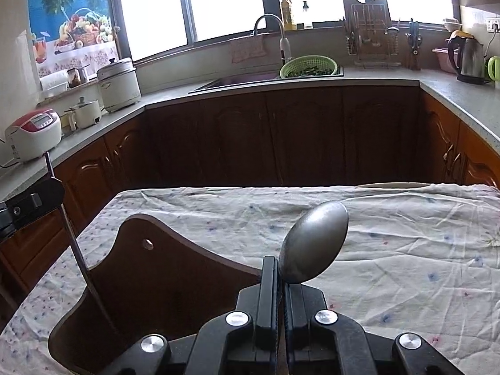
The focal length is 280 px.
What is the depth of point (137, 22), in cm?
180.8
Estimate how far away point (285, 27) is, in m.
1.499
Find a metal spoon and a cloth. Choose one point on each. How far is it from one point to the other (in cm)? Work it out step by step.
Metal spoon: at (313, 242), depth ~ 9.8 cm
Cloth: at (444, 264), depth ~ 28.3 cm
Gap across the image ~ 20.5 cm
Depth gap = 28.3 - 9.8 = 18.5 cm
Straight-line distance = sqrt(gap across the image**2 + depth gap**2) = sqrt(20.5**2 + 18.5**2) = 27.6 cm
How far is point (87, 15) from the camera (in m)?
1.437
